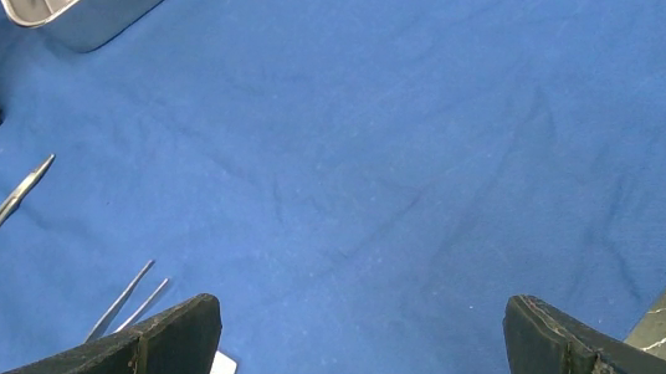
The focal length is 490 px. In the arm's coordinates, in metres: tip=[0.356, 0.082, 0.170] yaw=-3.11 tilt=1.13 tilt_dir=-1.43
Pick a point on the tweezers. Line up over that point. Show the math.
Tweezers: pixel (103, 324)
Spot straight below the gripper: (422, 333)
Offset right in the picture: about -0.220 m
Offset up in the picture: about 0.011 m
Picture right, in the arm's axes = (cos(yaw), sin(yaw)) = (cos(-3.11), sin(-3.11)) = (-1.000, -0.032)
Picture up, in the arm's axes = (-sin(yaw), cos(yaw)) = (0.032, -1.000)
Move = offset right * picture right + offset up * picture up = -0.220 * (-1.000, -0.032) + 0.011 * (0.032, -1.000) = (0.220, -0.004) m
Target = tip + move = (0.356, 0.082) + (0.220, -0.004) = (0.576, 0.078) m
Distance to move = sqrt(0.220^2 + (-0.004)^2) = 0.220 m
Lined up before moving (within 0.02 m)? 0.220 >= 0.02, so no
